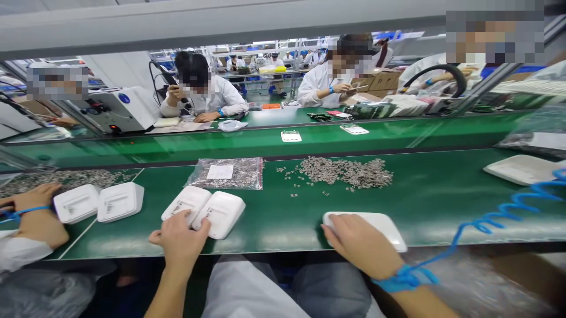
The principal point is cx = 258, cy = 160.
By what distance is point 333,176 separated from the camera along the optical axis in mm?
456

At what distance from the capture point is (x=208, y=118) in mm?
929

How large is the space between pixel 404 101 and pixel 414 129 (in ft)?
0.889

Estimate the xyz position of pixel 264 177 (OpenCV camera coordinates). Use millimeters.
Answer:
(20, 79, 477)

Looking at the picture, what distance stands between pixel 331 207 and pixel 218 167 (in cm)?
38.2

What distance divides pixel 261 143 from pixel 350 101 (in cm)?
102.6

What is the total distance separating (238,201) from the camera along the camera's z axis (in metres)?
0.361

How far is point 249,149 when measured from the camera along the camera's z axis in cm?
139.8

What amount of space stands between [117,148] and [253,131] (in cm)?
97.6

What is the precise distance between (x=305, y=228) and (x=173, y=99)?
1.060 metres

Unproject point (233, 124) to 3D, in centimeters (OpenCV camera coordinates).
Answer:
(-15.0, -27.0, 81.1)

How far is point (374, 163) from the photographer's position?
455mm

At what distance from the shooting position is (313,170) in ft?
1.593

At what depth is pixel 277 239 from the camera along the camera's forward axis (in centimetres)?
32.2

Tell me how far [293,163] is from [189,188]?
0.365 m

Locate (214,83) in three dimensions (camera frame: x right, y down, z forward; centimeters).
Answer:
(-29.7, -67.3, 92.3)

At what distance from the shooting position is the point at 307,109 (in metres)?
1.066

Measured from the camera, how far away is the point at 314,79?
39.16 inches

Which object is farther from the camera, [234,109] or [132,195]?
[234,109]
